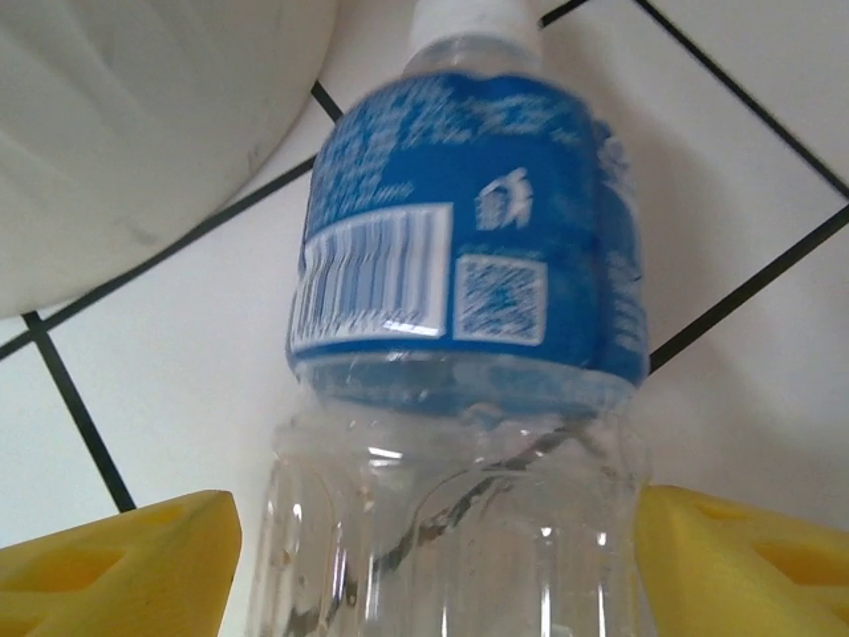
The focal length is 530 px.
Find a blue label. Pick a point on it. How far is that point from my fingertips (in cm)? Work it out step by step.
Where the fingertips would meet: pixel (435, 517), depth ~ 9.3 cm
Blue label: pixel (464, 266), depth ~ 7.1 cm
Forward = object depth - fingertip depth = 7.1 - 9.3 = -2.2 cm
Right of the fingertips ~ 0.3 cm
Down from the fingertips ~ -4.2 cm
Straight-line distance = sqrt(forward**2 + right**2 + down**2) = sqrt((-2.2)**2 + 0.3**2 + (-4.2)**2) = 4.8 cm
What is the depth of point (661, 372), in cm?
12.9
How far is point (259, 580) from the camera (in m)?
0.115
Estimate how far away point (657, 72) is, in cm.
15.4
